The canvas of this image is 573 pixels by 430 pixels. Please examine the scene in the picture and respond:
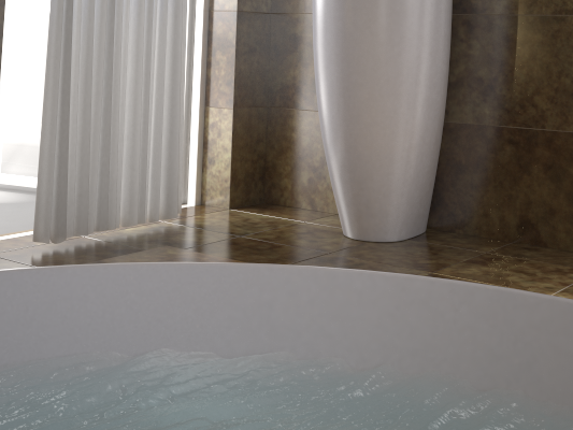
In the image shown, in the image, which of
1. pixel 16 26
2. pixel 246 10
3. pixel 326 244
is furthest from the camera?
pixel 16 26

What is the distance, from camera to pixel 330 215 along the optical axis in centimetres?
342

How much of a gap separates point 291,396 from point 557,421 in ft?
1.24

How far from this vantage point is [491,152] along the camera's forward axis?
3042 millimetres

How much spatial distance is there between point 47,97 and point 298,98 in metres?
1.08

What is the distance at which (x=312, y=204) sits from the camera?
350cm

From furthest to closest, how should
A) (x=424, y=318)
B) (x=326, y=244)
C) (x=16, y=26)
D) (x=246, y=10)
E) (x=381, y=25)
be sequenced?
(x=16, y=26)
(x=246, y=10)
(x=326, y=244)
(x=381, y=25)
(x=424, y=318)

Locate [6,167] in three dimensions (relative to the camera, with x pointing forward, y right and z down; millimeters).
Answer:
(3949, -1147, -197)

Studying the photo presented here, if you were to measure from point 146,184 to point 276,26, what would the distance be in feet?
2.76

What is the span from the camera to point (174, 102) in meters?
3.08

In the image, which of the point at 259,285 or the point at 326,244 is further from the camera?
the point at 326,244

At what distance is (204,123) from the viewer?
11.5 ft

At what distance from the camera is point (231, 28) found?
3380mm

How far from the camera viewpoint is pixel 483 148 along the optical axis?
3.06m

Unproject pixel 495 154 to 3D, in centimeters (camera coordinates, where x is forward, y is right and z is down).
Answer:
(304, 67, -19)

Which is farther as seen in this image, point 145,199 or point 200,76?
point 200,76

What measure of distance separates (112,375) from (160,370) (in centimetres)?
8

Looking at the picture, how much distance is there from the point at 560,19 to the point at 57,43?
153cm

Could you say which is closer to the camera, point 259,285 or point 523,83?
point 259,285

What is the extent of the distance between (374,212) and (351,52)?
50 cm

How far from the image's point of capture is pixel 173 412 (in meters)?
1.41

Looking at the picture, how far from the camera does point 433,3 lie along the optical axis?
2.79 m

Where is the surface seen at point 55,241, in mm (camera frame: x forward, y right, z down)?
(2780, -654, 66)
